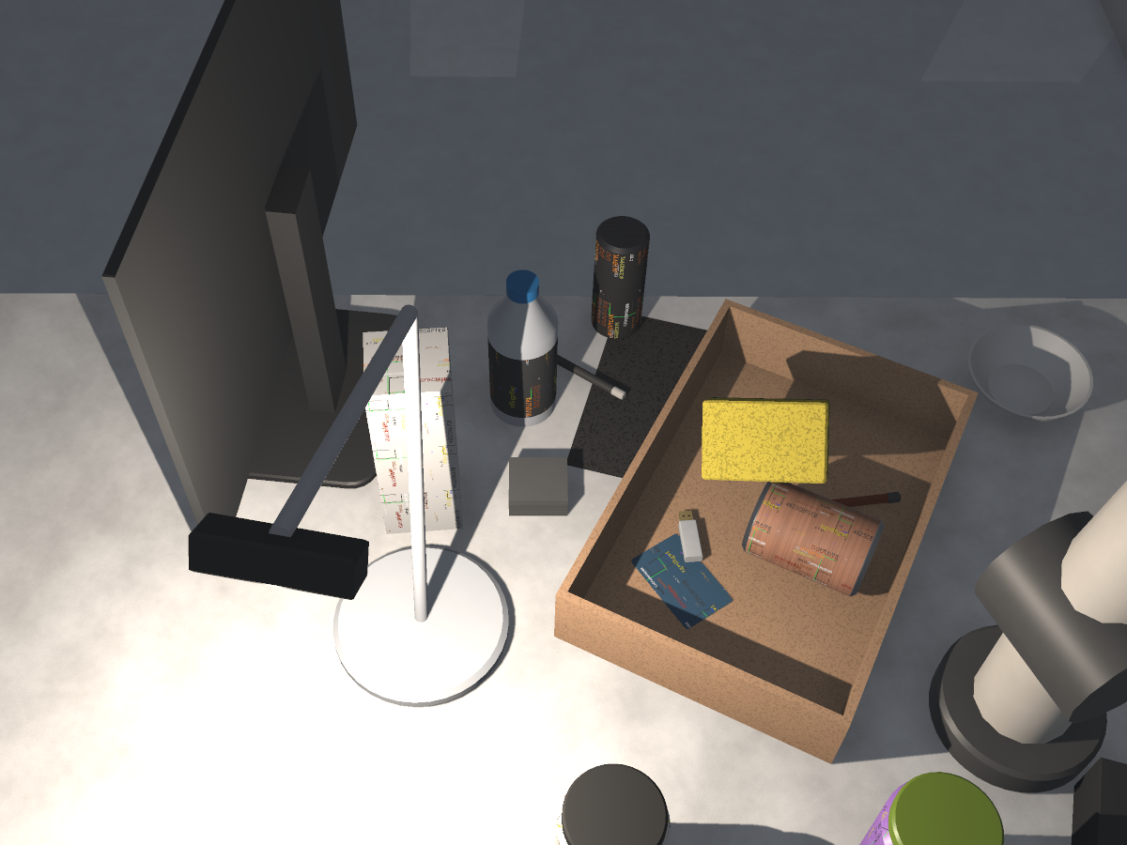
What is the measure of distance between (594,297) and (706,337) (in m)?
0.13

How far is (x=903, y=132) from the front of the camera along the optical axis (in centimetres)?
271.4

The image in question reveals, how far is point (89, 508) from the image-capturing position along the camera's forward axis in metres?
1.20

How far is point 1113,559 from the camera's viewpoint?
87.1 cm

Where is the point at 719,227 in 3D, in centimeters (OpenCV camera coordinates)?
(31.2, -38.8, 252.9)

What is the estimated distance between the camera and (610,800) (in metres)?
0.91

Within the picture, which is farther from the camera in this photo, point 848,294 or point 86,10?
point 86,10

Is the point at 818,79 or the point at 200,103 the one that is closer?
the point at 200,103

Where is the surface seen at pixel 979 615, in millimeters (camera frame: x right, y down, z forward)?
(377, 175, 1151)

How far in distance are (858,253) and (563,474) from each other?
146.5cm

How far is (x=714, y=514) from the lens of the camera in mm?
1206

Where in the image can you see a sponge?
(765, 439)

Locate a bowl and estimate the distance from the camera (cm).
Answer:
(1029,372), 132.0 cm

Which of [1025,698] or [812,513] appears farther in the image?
[812,513]

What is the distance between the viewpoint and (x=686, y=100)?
276.2cm

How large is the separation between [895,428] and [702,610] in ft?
0.97

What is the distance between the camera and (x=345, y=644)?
3.608 ft

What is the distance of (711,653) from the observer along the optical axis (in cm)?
111.8

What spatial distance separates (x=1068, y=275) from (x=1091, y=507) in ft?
4.54
